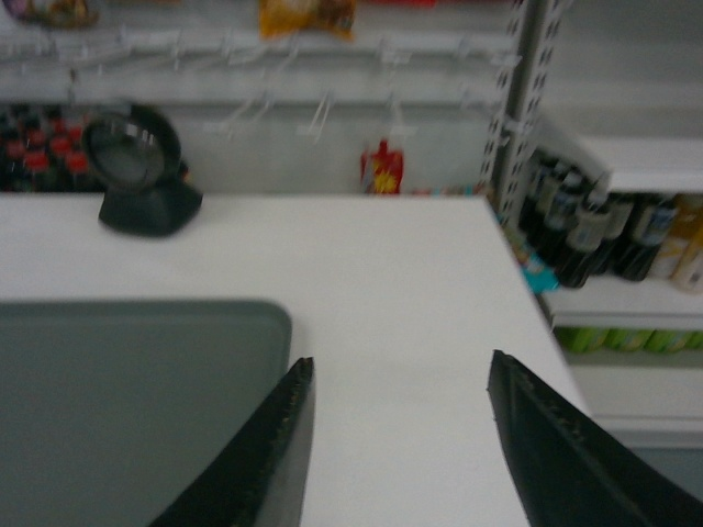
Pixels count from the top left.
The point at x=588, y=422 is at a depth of 79 millimetres.
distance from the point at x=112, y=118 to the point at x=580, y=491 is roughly 486 millimetres
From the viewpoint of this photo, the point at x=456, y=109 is 944 millimetres away.
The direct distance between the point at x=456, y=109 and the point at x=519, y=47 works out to 164 millimetres.
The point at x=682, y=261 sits 903 millimetres from the camera.
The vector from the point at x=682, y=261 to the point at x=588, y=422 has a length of 1032 millimetres.
